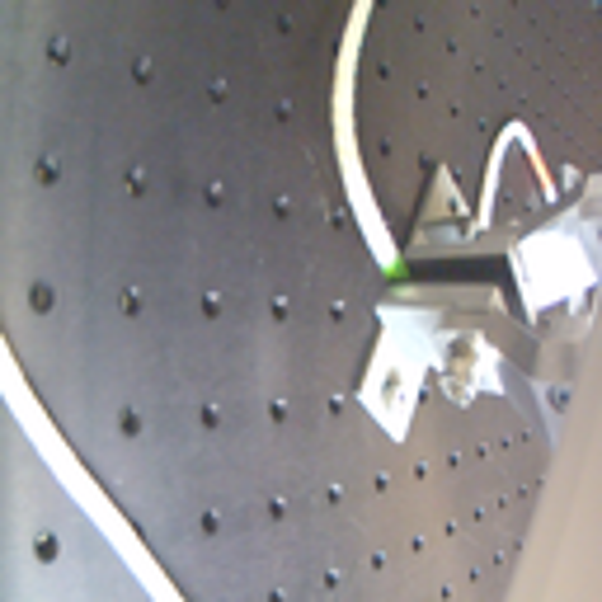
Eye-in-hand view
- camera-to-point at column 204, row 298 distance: 14.5 cm
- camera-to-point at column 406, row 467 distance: 19.6 cm
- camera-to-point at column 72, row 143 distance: 11.9 cm
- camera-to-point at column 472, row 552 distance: 22.8 cm
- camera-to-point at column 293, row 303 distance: 16.2 cm
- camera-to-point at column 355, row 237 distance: 17.9 cm
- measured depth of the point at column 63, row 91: 11.7 cm
